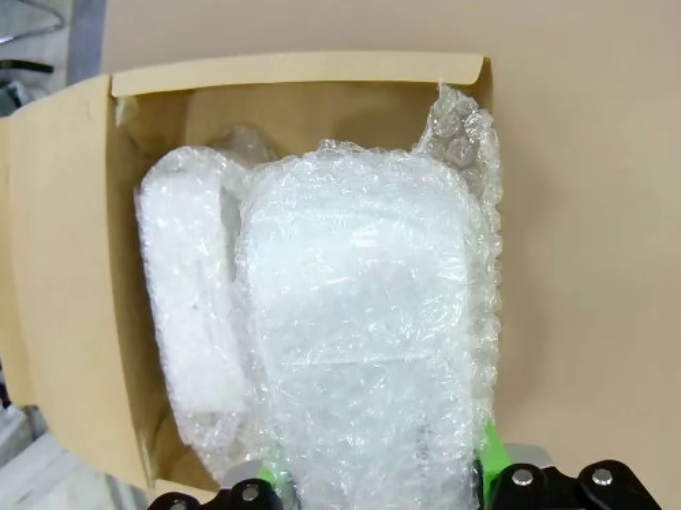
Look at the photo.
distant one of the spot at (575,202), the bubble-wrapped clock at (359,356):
the spot at (575,202)
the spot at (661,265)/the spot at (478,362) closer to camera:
the spot at (478,362)
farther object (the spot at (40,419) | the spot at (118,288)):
the spot at (40,419)
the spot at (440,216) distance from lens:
10 centimetres
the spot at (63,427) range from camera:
29 centimetres
